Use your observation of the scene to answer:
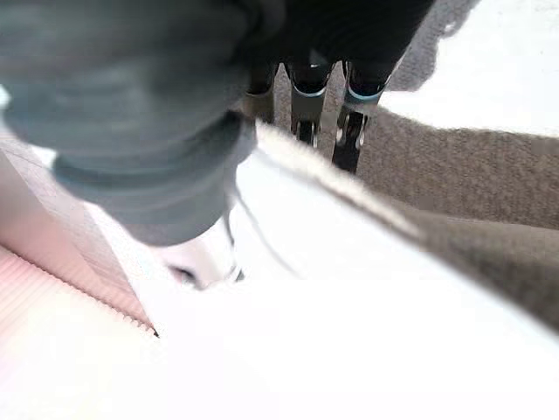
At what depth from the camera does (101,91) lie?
0.098 meters

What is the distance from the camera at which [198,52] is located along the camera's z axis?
101mm

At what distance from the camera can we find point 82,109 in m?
0.104

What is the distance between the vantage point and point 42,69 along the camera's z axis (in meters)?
0.092

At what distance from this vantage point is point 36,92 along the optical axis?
0.102 metres

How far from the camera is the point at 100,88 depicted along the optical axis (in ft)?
0.318

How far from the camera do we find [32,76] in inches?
3.81

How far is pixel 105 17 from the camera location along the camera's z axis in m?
0.083

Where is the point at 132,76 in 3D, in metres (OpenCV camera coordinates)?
(-0.046, -0.050, 0.095)

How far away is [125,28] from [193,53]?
23mm

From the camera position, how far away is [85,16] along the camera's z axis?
82mm

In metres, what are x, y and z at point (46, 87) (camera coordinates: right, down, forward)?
(-0.080, -0.049, 0.100)

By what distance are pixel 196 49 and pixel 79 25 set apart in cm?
3.6

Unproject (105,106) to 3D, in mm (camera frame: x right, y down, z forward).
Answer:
(-59, -43, 102)
